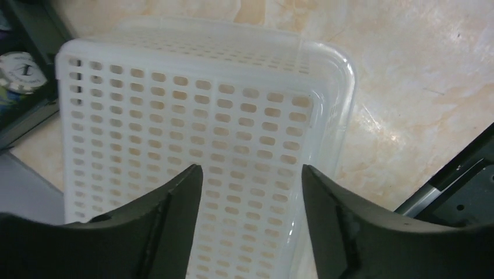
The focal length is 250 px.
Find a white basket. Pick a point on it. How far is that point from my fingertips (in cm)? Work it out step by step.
Where the fingertips would meet: pixel (251, 172), depth ≈ 14.9 cm
White basket: pixel (192, 133), depth ≈ 17.4 cm
Ahead = object depth − fingertip depth = 17.4 − 14.9 = 2.5 cm
Right of the fingertips ≈ -4.0 cm
Down from the fingertips ≈ -2.3 cm
Straight-line distance = √(ahead² + right² + down²) = √(2.5² + (-4.0)² + (-2.3)²) = 5.2 cm
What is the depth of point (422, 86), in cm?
23.0
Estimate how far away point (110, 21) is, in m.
0.269
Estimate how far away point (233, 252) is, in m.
0.189
